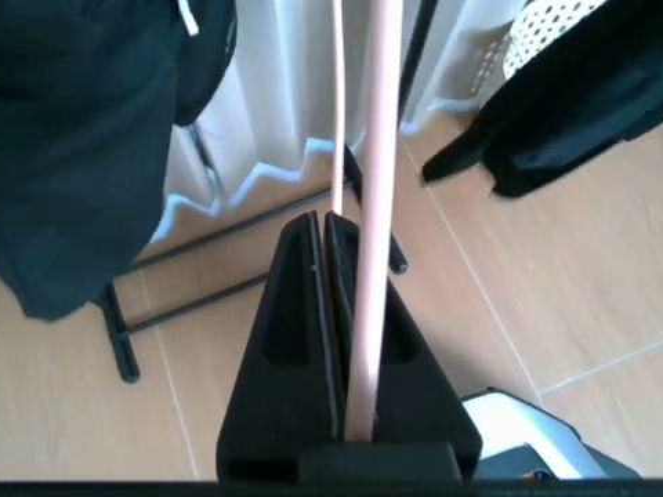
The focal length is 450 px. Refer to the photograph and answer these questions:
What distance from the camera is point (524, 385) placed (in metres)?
1.15

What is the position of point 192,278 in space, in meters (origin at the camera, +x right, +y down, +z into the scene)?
(-0.384, 0.081, 1.223)

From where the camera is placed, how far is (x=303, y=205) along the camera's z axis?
1.29 meters

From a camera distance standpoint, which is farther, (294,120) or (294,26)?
(294,120)

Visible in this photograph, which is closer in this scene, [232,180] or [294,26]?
[294,26]

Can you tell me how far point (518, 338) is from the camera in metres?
1.18

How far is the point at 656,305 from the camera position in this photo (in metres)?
1.22

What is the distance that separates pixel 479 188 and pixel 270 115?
641 mm

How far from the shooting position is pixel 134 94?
44.2 centimetres

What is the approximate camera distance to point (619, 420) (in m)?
1.12

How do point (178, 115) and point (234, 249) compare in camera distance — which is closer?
point (178, 115)

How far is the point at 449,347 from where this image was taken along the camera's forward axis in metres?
1.17

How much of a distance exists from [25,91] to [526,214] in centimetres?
124.4

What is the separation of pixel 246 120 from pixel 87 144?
2.394 ft

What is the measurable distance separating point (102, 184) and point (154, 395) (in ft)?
2.85

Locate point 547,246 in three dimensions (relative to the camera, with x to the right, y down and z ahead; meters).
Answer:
(0.575, -0.006, 1.267)

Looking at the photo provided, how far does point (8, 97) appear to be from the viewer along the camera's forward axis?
0.30 meters

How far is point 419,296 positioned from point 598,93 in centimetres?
78.8

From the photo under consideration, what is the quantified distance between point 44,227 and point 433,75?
1000 millimetres

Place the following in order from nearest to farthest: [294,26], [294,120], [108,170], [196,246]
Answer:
[108,170], [294,26], [294,120], [196,246]

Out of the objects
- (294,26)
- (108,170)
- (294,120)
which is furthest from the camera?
(294,120)

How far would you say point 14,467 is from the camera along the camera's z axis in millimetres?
1056

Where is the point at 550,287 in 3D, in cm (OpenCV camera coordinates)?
(56.5, 10.2, 122.9)
